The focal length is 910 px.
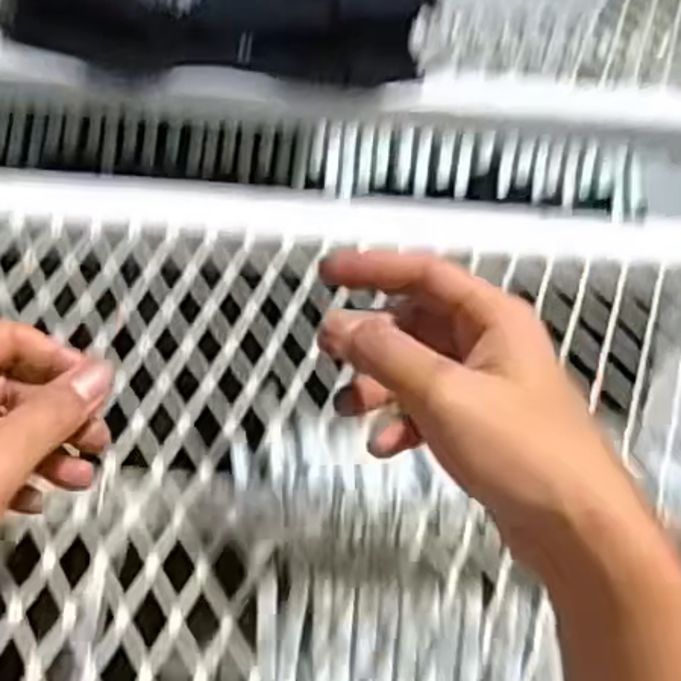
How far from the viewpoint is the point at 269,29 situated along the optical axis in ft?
2.223

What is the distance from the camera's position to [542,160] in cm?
96.1

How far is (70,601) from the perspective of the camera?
0.421 m

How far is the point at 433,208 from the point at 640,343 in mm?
401

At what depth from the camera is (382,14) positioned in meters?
0.664

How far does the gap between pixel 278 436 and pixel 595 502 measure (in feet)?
0.709

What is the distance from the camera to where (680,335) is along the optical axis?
608 millimetres

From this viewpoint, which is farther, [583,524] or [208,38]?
[208,38]

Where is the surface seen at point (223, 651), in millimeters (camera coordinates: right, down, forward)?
(-55, 146, 421)

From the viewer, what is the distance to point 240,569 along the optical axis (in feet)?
1.472

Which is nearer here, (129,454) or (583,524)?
(583,524)

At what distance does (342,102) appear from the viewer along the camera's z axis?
693 millimetres

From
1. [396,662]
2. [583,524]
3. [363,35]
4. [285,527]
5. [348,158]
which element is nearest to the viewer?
[583,524]

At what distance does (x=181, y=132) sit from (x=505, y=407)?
644 mm

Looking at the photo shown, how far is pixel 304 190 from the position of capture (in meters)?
0.926

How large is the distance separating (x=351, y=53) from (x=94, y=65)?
0.190m

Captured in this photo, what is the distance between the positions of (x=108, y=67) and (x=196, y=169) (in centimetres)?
24.1

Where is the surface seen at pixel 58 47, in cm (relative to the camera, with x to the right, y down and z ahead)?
(-21.6, -22.4, 68.2)

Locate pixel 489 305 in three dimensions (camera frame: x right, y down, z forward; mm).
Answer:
(56, -13, 371)

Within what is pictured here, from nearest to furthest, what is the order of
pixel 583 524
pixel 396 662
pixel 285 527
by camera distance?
1. pixel 583 524
2. pixel 396 662
3. pixel 285 527

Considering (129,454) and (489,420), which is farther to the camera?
(129,454)

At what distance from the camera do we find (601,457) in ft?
1.106

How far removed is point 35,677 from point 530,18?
68.1 centimetres
